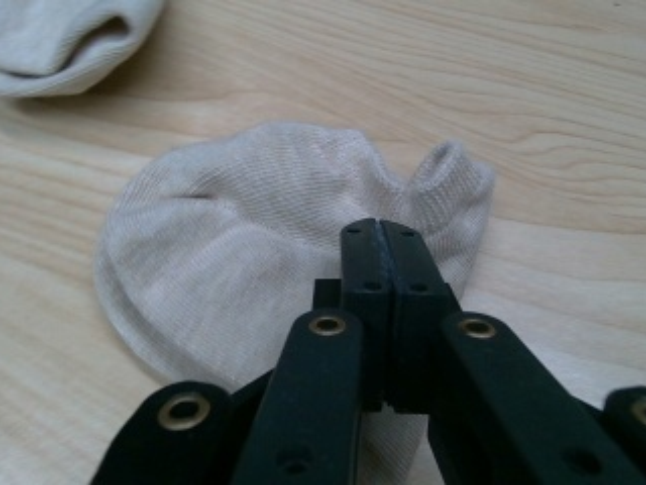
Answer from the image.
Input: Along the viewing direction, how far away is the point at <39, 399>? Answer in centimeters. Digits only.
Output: 10.1
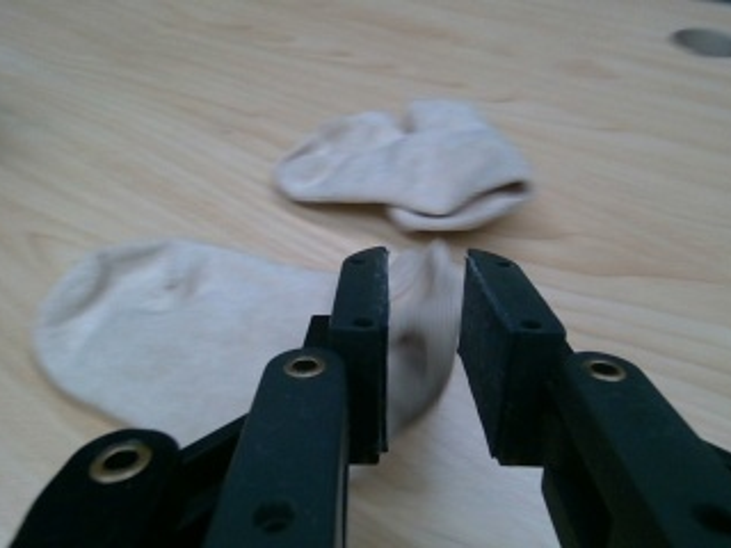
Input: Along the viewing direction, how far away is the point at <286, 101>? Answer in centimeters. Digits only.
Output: 29.9
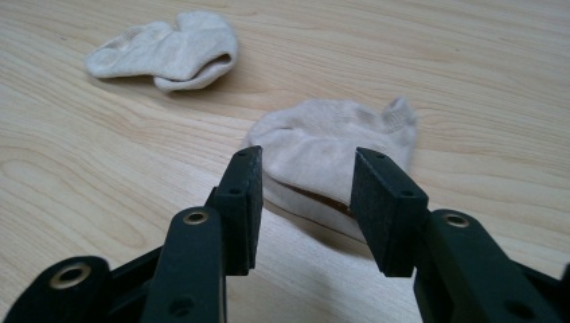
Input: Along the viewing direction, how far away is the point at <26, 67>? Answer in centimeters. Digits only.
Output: 21.7
